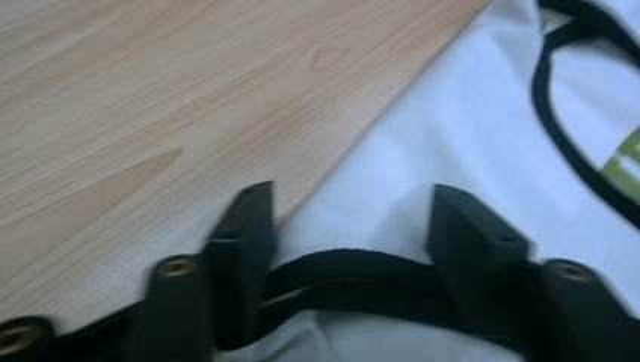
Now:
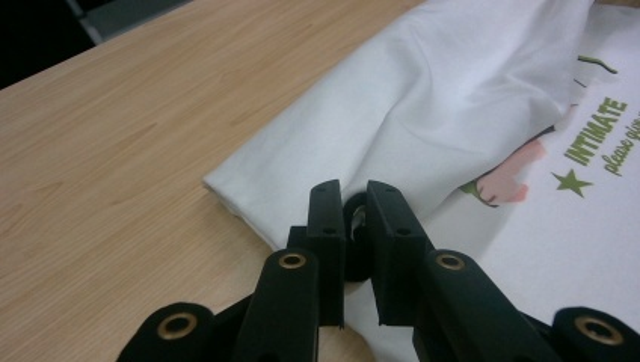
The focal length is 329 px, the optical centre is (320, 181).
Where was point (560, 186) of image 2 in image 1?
out of view
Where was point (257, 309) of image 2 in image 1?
on the gripper
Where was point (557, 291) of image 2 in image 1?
out of view
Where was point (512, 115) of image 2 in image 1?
out of view
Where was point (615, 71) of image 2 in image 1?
out of view
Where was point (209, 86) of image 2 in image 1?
[288, 76]
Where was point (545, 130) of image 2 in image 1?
out of view
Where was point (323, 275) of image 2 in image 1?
on the gripper
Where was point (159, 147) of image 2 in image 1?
[190, 222]
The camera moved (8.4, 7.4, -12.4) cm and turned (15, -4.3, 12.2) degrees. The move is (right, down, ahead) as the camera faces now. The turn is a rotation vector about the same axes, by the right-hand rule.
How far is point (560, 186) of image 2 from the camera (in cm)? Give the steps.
In image 1: out of view, so can't triangulate
Estimated depth ≈ 16.2 cm
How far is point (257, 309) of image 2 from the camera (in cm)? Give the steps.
In image 1: it moves with the camera, so can't triangulate
Estimated depth ≈ 5.6 cm
